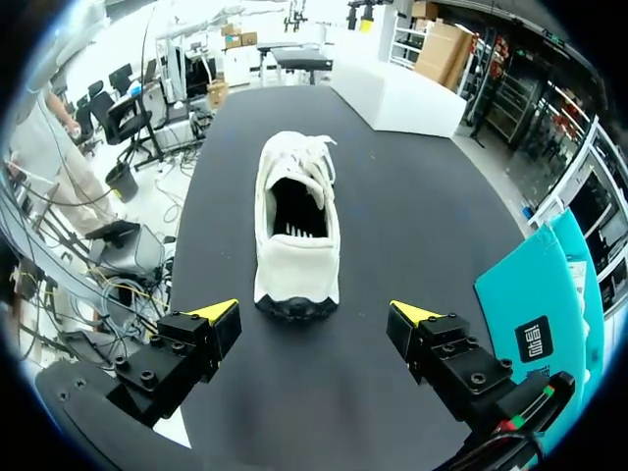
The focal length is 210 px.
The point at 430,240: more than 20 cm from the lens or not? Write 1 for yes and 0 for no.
1
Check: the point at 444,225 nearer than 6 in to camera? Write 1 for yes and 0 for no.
0
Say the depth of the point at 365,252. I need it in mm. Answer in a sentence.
The distance from the camera to the point at 365,252 is 261 mm.
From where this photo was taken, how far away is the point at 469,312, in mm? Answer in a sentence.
The range from the camera to the point at 469,312 is 216 mm.
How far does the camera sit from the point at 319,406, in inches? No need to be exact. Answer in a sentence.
Relative to the camera, the point at 319,406 sits at a depth of 6 in.
